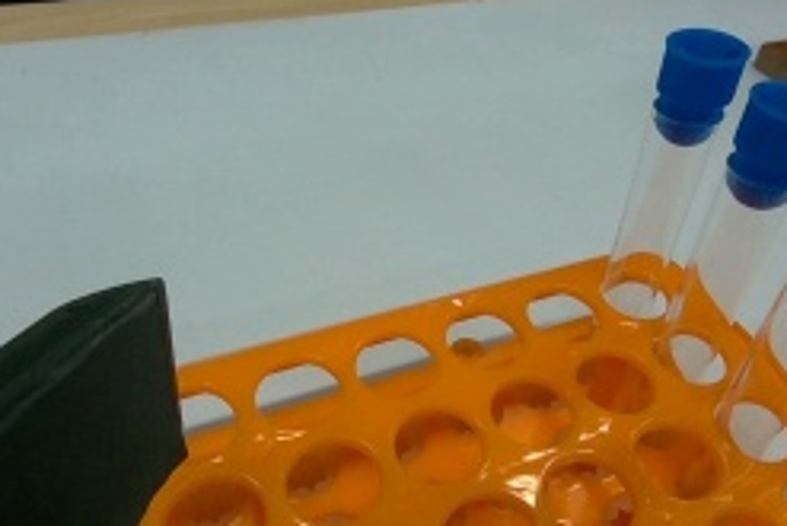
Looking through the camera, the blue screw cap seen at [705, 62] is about 13.3 centimetres away.
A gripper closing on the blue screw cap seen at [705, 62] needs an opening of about 1.4 centimetres.
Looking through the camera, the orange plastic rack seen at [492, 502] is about 13.6 centimetres away.
